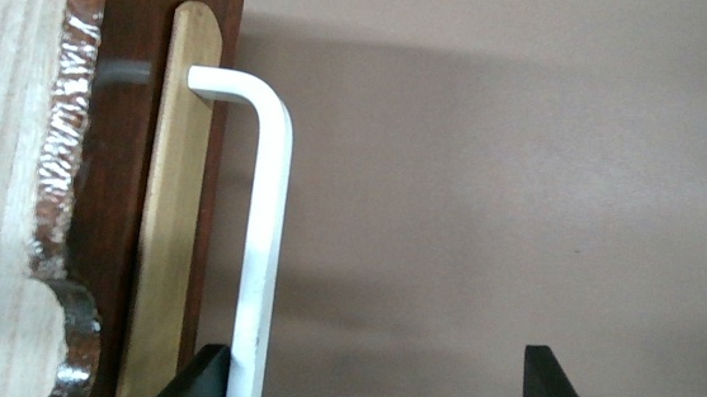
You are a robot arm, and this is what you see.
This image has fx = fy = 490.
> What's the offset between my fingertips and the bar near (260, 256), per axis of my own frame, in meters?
0.033 m left; 0.043 m up; 0.017 m back
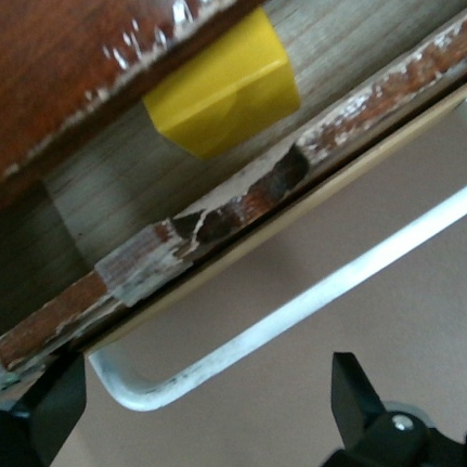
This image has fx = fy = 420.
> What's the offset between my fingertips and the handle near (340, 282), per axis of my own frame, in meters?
0.050 m right; 0.038 m up; 0.002 m back
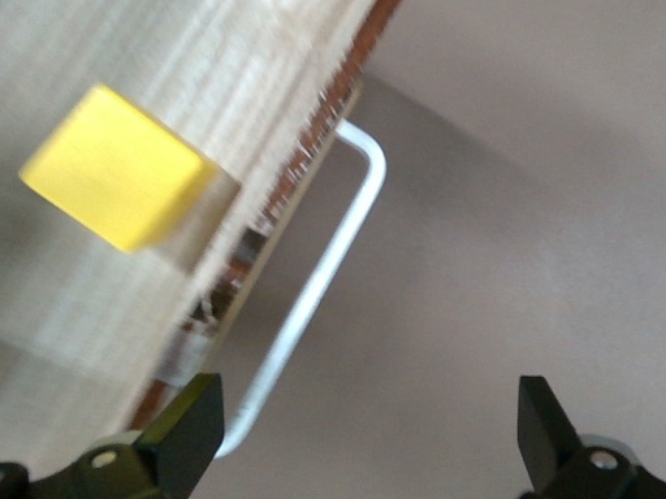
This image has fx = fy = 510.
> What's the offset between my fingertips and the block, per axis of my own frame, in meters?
0.102 m left; 0.076 m up; 0.042 m forward
